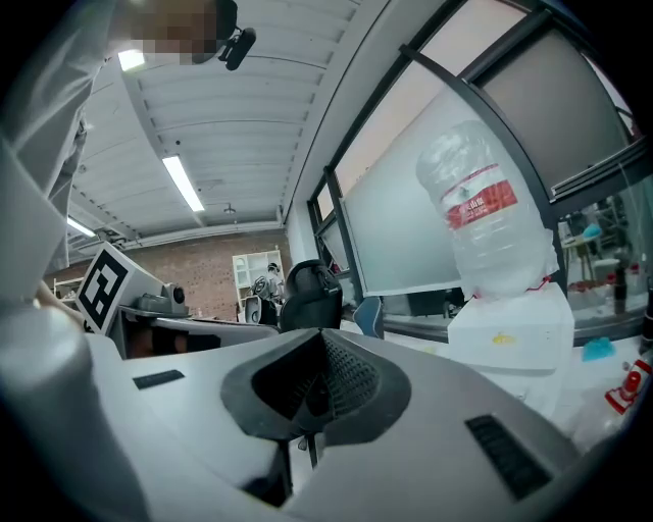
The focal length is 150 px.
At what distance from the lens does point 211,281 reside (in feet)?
9.108

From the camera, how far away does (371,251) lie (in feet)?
5.258

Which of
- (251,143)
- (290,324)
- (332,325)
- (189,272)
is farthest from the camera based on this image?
(189,272)

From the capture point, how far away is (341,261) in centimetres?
231.6

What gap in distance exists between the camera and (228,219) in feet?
10.333

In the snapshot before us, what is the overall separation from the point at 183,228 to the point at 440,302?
4.619 meters

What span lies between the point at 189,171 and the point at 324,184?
2091 mm

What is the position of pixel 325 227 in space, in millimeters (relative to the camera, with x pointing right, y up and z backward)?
(61, 470, -2457)

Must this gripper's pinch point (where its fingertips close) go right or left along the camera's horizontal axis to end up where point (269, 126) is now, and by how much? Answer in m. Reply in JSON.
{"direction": "left", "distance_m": 0.616}

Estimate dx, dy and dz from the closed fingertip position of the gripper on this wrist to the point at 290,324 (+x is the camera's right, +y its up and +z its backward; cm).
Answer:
(-9.7, -16.9, -36.4)

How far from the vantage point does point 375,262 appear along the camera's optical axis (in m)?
1.569

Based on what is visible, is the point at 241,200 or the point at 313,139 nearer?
the point at 313,139

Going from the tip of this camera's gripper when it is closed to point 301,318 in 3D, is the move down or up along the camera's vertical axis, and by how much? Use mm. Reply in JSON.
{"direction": "down", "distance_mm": 163}

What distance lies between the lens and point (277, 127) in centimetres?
149.7

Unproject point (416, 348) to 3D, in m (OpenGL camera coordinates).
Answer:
(0.689, -0.667, -0.919)

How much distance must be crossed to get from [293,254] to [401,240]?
96.71 inches

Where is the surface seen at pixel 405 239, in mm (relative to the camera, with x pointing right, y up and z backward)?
(697, 148, -1186)

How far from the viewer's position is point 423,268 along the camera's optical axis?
3.488 ft

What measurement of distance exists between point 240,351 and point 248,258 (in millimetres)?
3406

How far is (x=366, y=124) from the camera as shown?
1276mm

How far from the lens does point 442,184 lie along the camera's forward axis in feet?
1.033

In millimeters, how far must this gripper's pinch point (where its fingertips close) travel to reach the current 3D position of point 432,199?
502

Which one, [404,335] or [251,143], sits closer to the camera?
[404,335]

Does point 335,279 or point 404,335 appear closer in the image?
point 335,279

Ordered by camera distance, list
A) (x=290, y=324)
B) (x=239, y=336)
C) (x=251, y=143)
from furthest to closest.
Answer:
(x=251, y=143), (x=290, y=324), (x=239, y=336)

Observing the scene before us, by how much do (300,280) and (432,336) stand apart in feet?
3.619

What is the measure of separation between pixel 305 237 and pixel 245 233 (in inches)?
60.79
